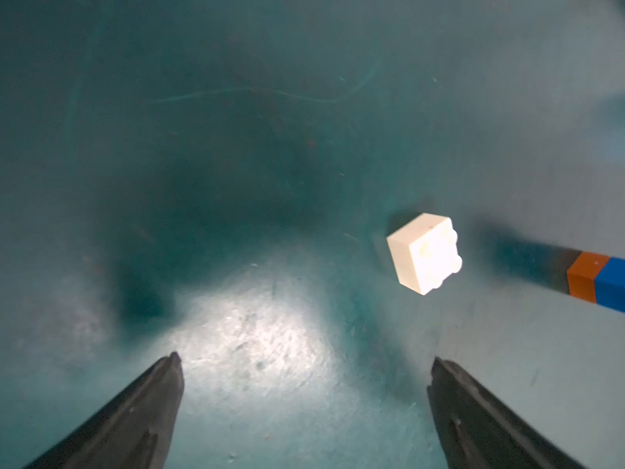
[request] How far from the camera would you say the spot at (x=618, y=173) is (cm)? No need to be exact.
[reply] I'd say 26 cm.
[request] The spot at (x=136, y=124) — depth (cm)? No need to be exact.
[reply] About 10 cm.
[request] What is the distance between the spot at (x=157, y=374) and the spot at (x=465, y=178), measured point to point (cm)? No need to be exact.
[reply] Around 19 cm, point to point.
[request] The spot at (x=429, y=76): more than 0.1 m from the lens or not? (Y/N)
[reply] Y.
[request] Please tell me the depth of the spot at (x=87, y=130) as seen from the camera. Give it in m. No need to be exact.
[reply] Somewhere near 0.09 m.
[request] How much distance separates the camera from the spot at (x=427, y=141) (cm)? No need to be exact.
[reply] Maybe 16 cm.
